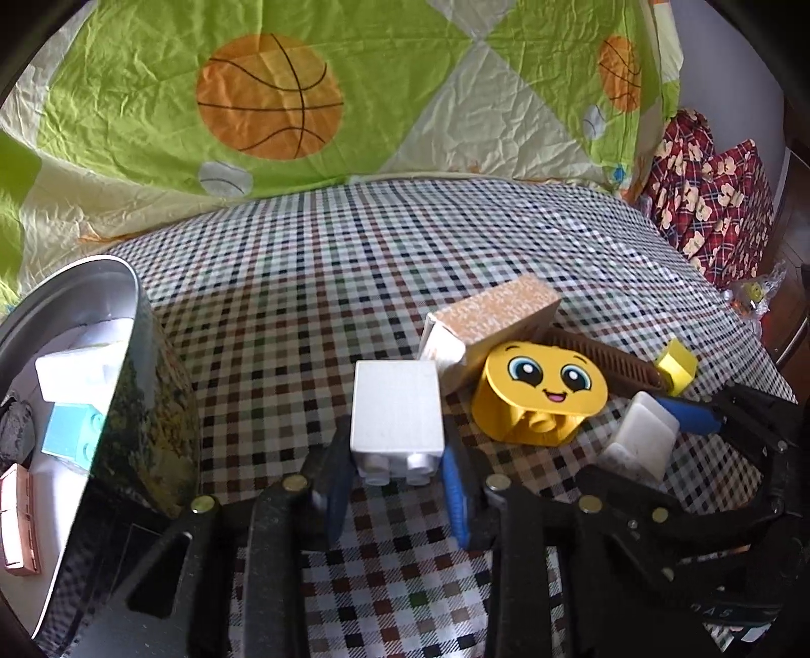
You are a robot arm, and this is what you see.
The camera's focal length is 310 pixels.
**What's the physical length of the white toy brick at pixel (398, 430) in centimeters? Number only.**
4

**Please work out how wide the white toy brick at pixel (398, 430) is. Use centimeters. Number only.**
3

**Which is further off, the white toy brick at pixel (398, 430) or the basketball-print sheet at pixel (524, 104)?**
basketball-print sheet

